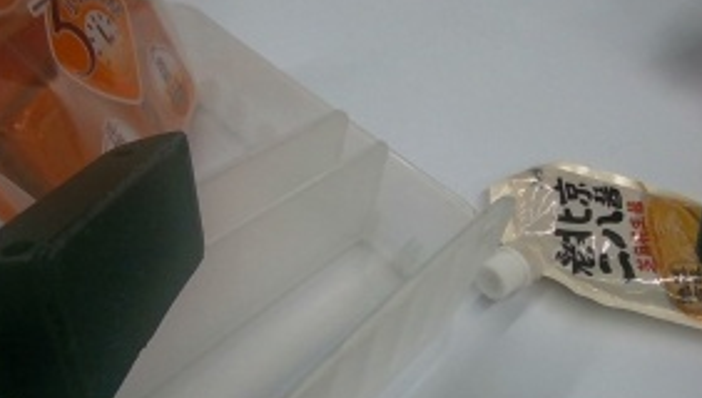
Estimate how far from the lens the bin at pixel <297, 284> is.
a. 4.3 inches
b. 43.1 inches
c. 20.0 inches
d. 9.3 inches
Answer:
d
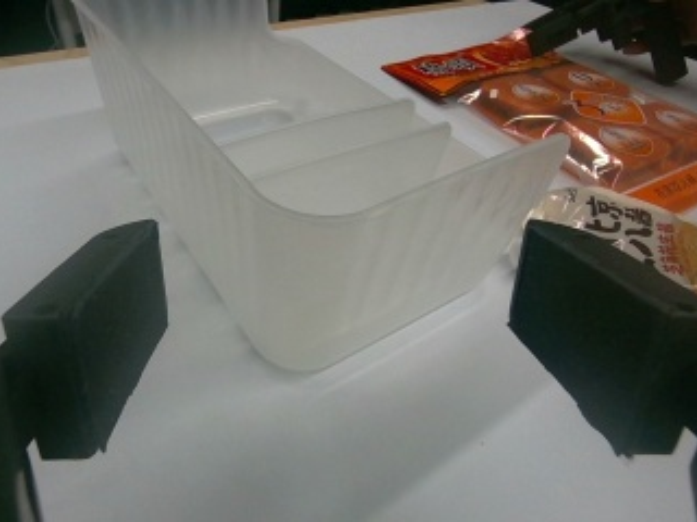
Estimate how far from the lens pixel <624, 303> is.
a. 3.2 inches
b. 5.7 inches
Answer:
a
